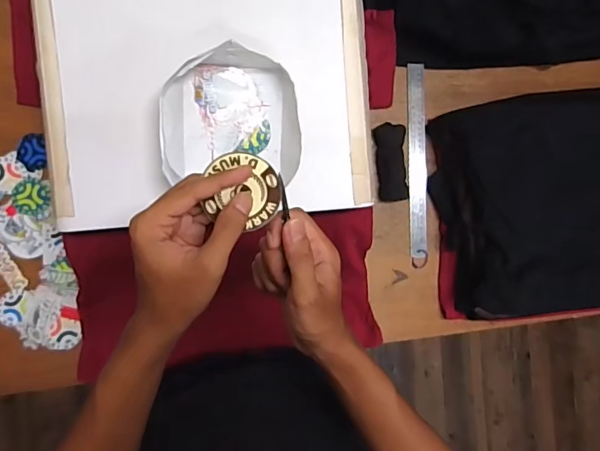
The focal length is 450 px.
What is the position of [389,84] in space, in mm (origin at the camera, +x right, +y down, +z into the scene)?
(149, -235, 755)

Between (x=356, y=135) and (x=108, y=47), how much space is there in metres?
0.324

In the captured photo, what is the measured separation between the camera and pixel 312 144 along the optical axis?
59.5 centimetres

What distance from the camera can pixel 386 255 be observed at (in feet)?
2.517

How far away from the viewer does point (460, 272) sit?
758mm

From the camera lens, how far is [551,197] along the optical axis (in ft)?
2.635

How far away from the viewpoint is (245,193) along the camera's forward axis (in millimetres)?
358

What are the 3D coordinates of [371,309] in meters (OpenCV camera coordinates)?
(0.121, 0.142, 0.763)

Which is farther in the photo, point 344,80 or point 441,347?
point 441,347

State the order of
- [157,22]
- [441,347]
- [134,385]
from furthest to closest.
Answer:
[441,347] → [157,22] → [134,385]

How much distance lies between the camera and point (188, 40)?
56.6cm

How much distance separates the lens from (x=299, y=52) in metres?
0.584

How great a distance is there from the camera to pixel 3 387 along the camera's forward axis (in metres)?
0.690

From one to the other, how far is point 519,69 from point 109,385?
79.8 cm

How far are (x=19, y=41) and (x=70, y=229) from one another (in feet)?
1.161

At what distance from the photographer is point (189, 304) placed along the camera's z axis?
34.9cm

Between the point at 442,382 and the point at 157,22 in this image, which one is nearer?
the point at 157,22

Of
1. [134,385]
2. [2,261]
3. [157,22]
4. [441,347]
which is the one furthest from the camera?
[441,347]

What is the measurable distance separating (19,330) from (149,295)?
47.4cm

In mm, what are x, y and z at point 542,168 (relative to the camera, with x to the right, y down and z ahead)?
(423, -99, 790)

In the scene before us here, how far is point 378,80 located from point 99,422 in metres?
0.628

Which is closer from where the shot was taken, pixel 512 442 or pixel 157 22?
pixel 157 22

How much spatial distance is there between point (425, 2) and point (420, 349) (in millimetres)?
1221
